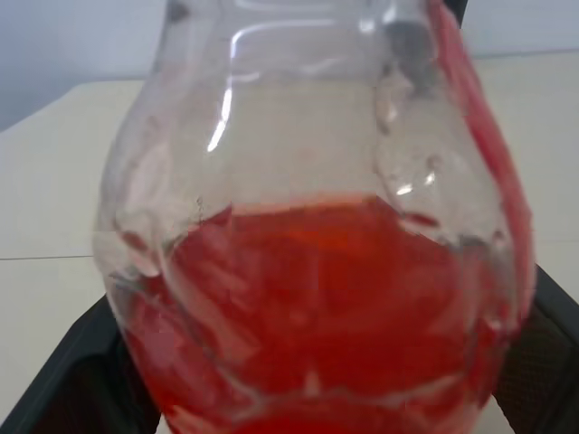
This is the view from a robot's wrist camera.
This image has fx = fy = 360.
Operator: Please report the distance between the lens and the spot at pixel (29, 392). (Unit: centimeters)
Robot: Estimated at 6.7 cm.
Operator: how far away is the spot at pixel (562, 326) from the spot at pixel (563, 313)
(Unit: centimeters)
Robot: About 0.4 cm, straight-line.
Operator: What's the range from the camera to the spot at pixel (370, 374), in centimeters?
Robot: Approximately 6.8 cm.
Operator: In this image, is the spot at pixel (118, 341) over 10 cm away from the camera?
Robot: No.
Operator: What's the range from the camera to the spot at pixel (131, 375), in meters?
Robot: I'd estimate 0.065 m.
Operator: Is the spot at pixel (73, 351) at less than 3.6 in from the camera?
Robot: Yes.
